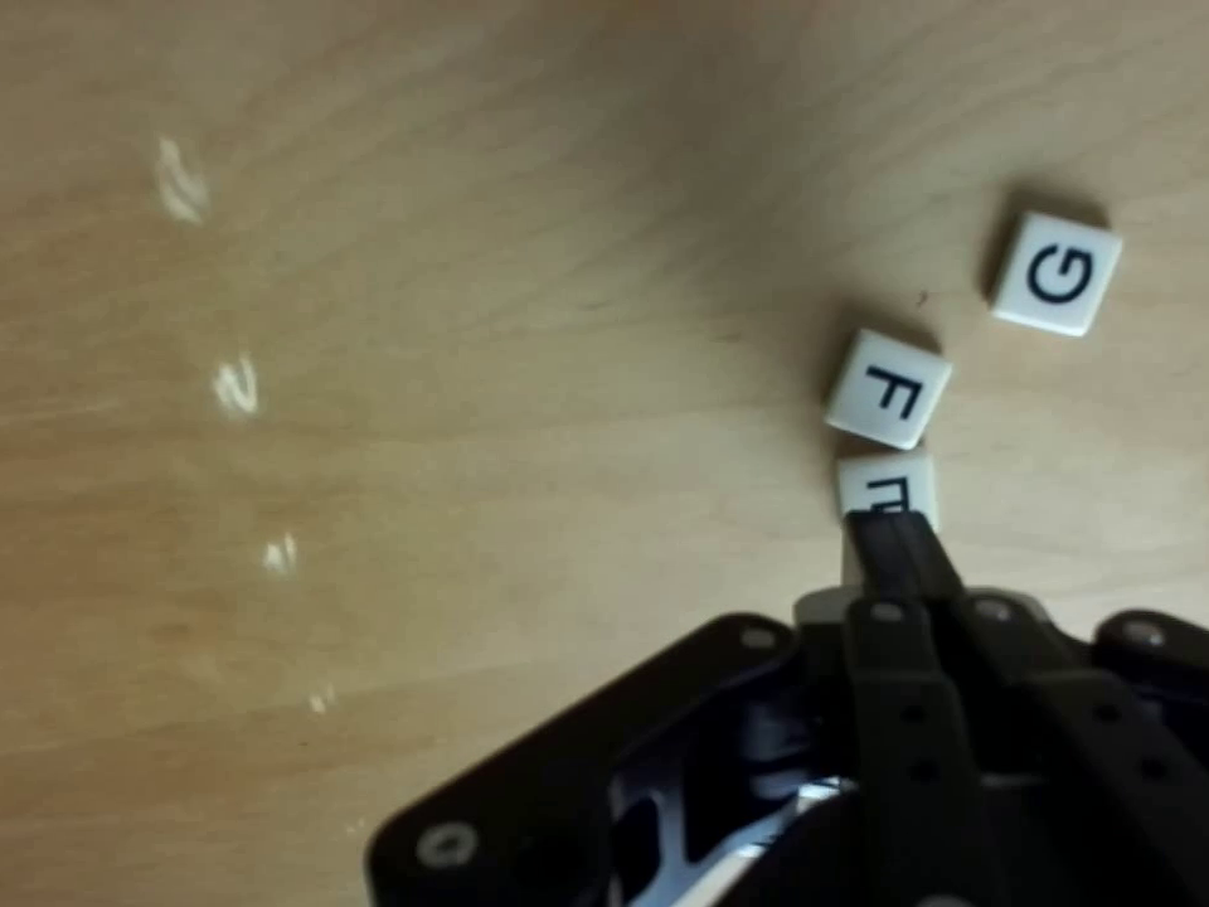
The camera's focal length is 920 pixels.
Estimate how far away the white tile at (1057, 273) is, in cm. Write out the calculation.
Actual span ≈ 1.9 cm
Opposite edges: (1041, 327), (1073, 221)
Apparent span = √((1073 − 1041)² + (327 − 221)²) = 111 px
Distance = focal length × actual span / apparent span = 920 × 1.9 / 111 = 15.7 cm
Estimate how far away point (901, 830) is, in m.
0.078
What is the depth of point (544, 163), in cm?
15.7
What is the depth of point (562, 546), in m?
0.186
